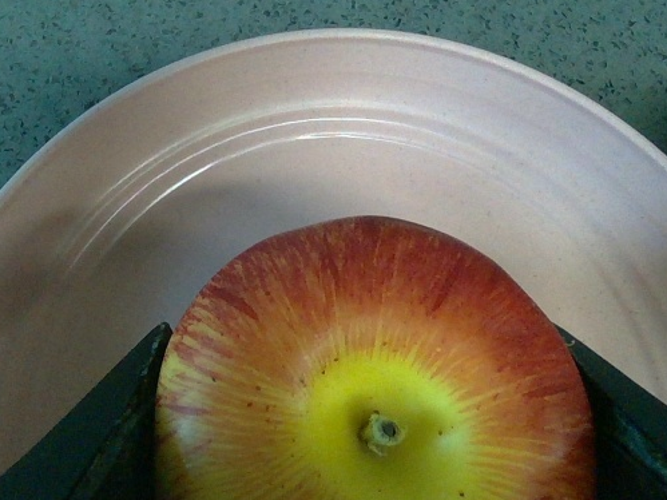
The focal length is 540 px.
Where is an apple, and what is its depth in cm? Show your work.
Position in the image: (361, 377)
Endpoints: (160, 375), (577, 373)
Size in the image = sqrt((577 - 160)^2 + (375 - 373)^2) = 417 px
Physical size: about 6.0 cm
Distance from the camera = focal length * physical size / size in the image = 540 * 6.0 / 417 = 7.8 cm
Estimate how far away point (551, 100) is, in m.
0.14
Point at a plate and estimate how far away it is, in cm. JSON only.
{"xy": [258, 138], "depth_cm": 15.2}
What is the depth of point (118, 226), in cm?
14.2
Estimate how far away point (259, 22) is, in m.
0.18
